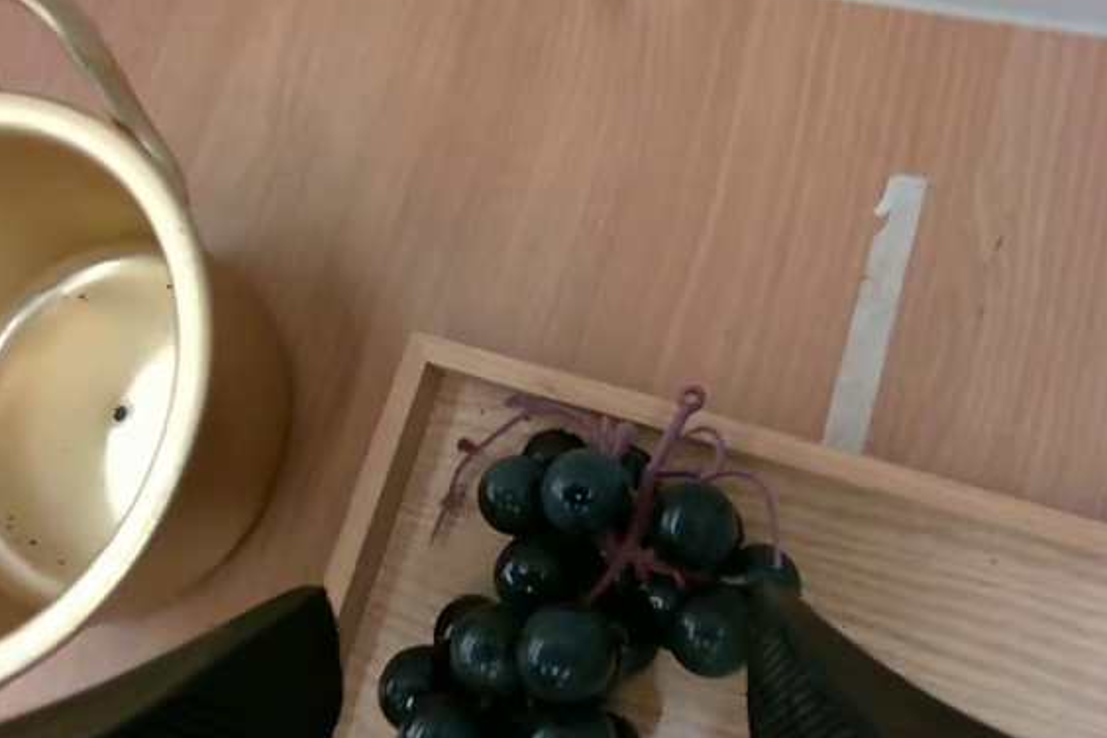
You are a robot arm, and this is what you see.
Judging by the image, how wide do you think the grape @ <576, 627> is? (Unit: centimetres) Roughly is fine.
2 cm

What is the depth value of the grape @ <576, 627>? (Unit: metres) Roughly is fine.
0.16 m

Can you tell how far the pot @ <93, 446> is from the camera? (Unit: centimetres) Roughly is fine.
27 cm

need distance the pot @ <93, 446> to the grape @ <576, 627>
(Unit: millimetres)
208 mm

